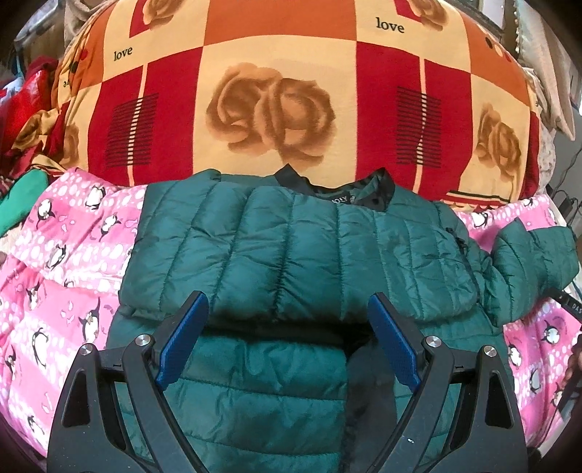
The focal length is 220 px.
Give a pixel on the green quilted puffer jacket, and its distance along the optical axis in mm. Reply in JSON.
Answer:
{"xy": [291, 262], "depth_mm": 188}

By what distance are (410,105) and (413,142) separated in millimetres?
67

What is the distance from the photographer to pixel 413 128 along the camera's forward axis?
0.303 meters

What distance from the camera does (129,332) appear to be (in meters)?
0.145

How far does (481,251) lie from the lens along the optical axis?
26.7cm

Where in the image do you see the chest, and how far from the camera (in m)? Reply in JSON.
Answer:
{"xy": [226, 255], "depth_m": 0.186}

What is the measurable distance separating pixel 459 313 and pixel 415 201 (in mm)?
180

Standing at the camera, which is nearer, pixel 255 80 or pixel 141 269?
pixel 141 269

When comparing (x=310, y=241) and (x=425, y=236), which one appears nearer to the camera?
(x=310, y=241)

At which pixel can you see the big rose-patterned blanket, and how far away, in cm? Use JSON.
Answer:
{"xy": [276, 109], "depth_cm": 29.9}

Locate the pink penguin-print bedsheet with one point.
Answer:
[62, 277]

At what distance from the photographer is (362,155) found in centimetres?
32.2

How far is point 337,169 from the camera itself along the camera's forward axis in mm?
330

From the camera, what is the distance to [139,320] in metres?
0.154

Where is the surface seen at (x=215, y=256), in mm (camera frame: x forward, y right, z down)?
(183, -62, 15)

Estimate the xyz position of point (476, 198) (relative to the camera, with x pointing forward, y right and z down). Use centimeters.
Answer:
(33.9, 39.1, -8.4)

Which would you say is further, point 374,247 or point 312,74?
point 312,74

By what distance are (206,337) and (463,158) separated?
1.615ft

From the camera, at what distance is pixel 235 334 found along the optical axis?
0.162m

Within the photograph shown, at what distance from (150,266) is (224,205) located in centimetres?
9.7

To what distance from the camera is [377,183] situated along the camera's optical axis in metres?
0.305
